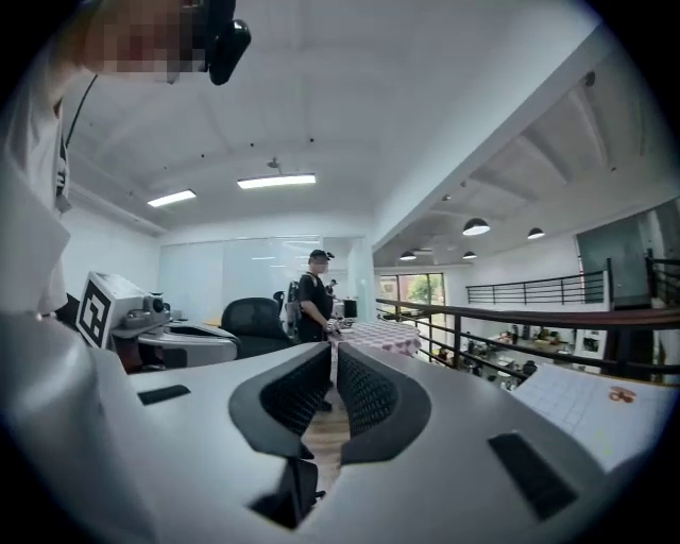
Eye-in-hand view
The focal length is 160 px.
Seen from the camera, the spot at (372, 140) lies at a depth of 8.2 feet.
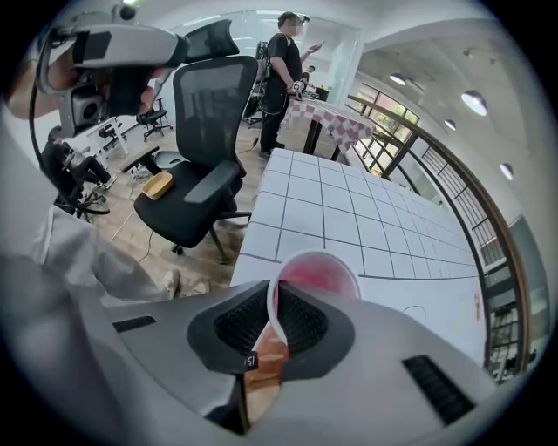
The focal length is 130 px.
Seen from the camera, the spot at (266, 142) lies at a depth of 5.1 feet.
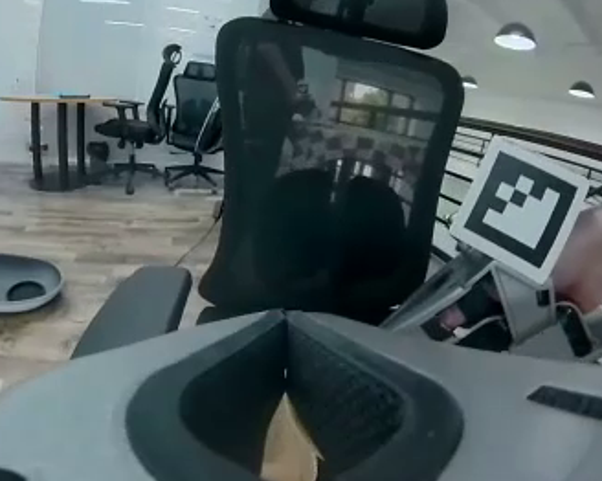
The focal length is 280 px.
Seen from the camera, the spot at (204, 43) lies at a depth of 7.5 feet.
